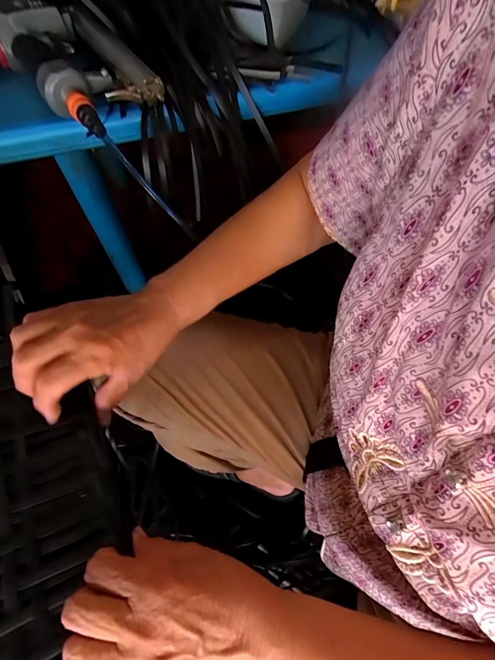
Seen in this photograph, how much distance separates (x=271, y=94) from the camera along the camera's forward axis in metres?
0.527

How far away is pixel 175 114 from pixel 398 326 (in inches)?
20.05

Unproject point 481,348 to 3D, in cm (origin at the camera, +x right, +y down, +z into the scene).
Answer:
(11.3, 1.1, 16.7)

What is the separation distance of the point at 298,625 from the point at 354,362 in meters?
0.179

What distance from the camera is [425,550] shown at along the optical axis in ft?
0.685

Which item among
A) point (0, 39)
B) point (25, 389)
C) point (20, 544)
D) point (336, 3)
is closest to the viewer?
point (20, 544)

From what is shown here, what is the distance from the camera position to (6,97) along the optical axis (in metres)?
0.535

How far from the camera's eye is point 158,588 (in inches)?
7.34

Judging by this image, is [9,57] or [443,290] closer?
[443,290]

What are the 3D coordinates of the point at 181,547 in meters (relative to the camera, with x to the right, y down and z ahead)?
(-0.048, 0.161, 0.236)

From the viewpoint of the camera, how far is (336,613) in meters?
0.215

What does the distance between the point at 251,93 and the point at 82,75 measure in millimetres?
218

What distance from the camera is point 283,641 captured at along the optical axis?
19.2cm

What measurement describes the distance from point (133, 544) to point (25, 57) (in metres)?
0.651

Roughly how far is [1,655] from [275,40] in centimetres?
72.4

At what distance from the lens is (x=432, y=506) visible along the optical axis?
190mm

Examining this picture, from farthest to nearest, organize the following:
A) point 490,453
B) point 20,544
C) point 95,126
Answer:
point 95,126 > point 20,544 > point 490,453

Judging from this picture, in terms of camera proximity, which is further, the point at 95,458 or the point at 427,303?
the point at 95,458

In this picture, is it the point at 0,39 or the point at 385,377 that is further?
the point at 0,39

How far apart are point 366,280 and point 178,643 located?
0.856 ft

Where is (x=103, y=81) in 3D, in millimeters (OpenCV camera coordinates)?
(-187, -315, 490)

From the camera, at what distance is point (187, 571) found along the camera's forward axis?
0.670ft

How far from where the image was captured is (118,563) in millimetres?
201
